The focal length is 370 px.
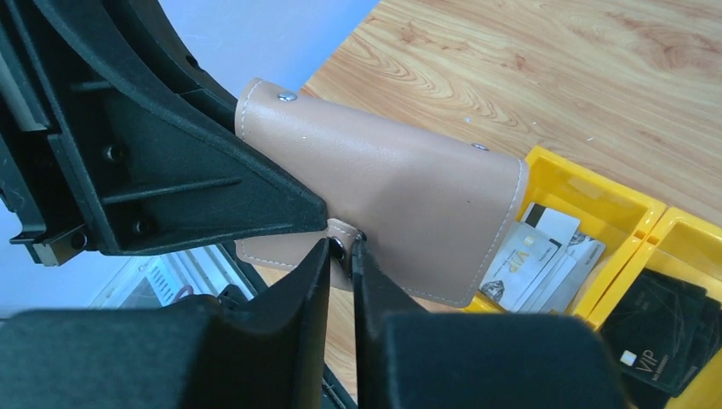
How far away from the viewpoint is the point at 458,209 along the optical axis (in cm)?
12.6

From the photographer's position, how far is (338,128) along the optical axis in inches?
5.06

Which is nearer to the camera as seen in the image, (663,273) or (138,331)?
(138,331)

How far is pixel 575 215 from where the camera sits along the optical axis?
1.297 feet

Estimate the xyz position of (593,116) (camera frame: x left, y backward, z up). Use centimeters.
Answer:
(-27.8, -42.9, 10.2)

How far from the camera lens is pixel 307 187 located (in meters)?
0.138

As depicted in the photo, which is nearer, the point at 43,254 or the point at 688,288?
the point at 43,254

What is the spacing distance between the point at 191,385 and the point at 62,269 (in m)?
0.714

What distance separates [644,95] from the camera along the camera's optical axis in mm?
414

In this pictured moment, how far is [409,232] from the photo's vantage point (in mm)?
136

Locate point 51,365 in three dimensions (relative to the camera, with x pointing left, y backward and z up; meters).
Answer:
(0.026, -0.031, -0.014)

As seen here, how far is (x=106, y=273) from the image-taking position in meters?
0.631

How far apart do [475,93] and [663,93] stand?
20.7 cm

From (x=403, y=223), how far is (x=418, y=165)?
23 millimetres

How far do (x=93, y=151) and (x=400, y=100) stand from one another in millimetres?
469

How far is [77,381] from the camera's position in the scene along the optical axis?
3.0 cm

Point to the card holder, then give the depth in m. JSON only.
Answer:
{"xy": [400, 195], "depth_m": 0.129}

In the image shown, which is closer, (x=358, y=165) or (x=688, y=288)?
(x=358, y=165)
